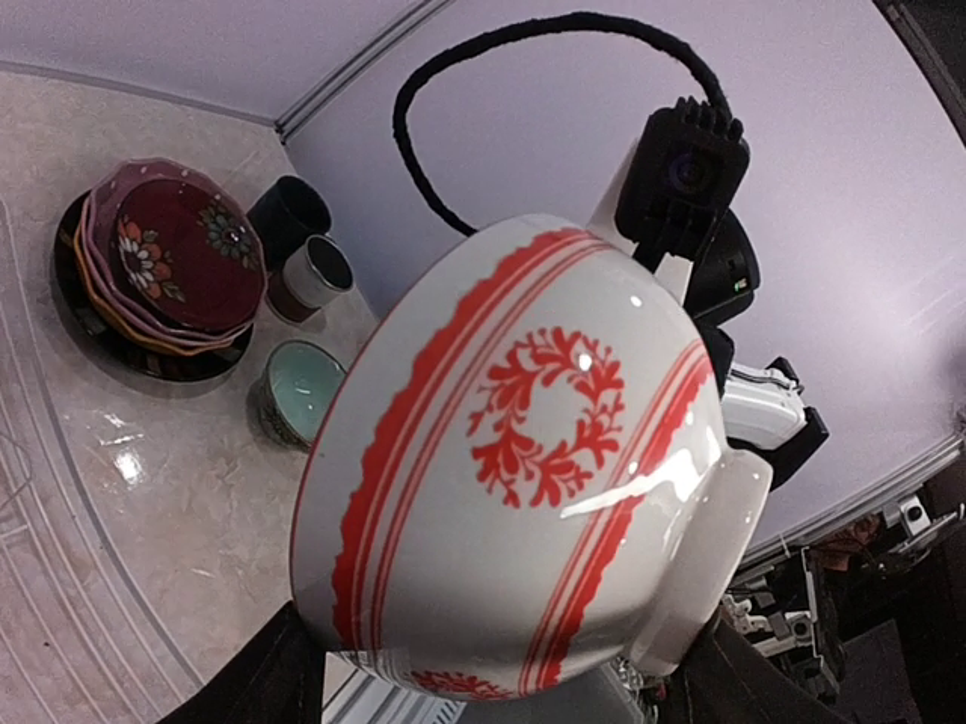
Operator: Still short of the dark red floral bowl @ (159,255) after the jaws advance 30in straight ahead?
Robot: no
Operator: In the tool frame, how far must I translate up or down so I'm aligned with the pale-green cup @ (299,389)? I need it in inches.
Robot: down 6.2in
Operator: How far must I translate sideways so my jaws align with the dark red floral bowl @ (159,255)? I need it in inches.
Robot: left 10.9in
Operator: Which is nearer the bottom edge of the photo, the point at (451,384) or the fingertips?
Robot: the fingertips
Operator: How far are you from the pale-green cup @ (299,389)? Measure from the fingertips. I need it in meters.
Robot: 0.450m
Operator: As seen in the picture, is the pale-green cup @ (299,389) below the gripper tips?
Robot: no
